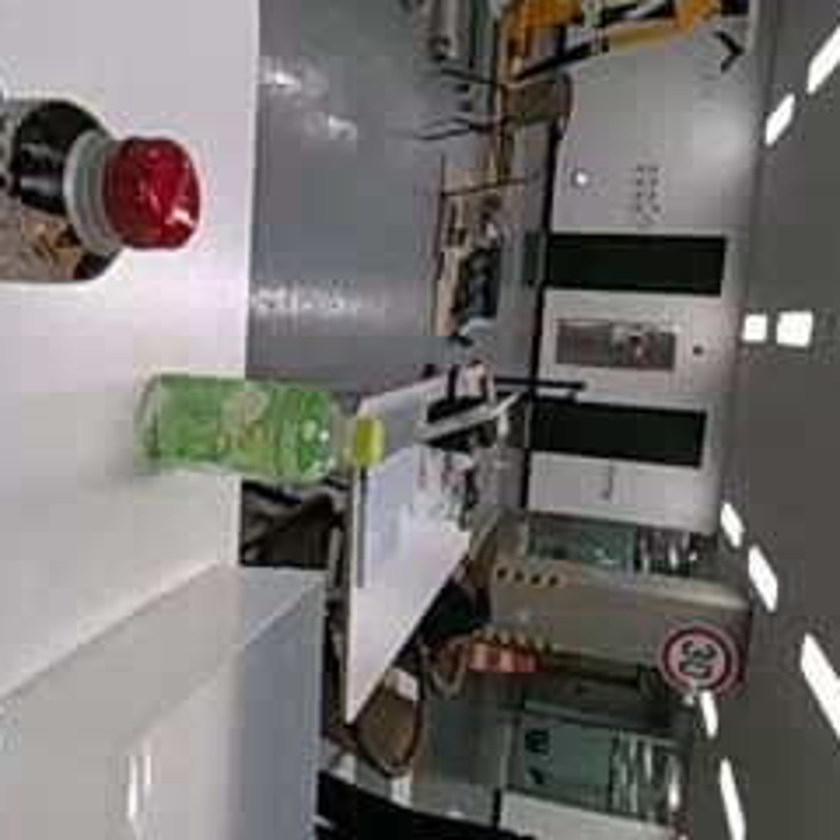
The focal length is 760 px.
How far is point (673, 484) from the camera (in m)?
9.176
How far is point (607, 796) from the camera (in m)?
9.296
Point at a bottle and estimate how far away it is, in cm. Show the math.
Pixel: (19, 204)
Opposite edges: (12, 103), (12, 278)
Span in pixels = 278 - 103 = 175 px
Real span: about 5.9 cm
Depth = focal length * real span / span in pixels = 760 * 5.9 / 175 = 25.6 cm
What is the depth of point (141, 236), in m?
0.254
